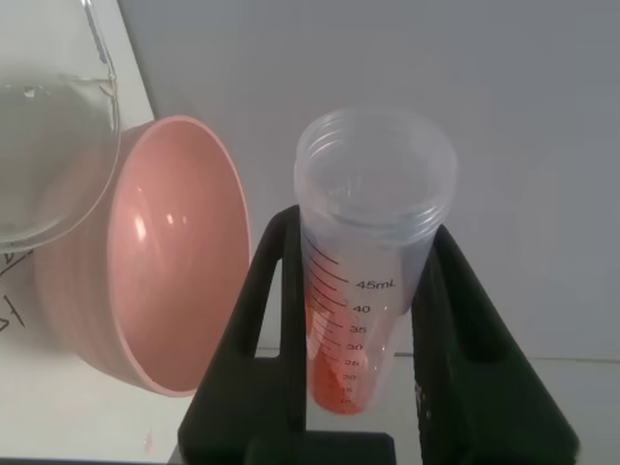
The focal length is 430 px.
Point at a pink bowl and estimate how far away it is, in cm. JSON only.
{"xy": [141, 276], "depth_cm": 27.1}
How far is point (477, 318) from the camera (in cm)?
8.7
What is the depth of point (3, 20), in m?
0.20
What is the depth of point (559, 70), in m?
0.27
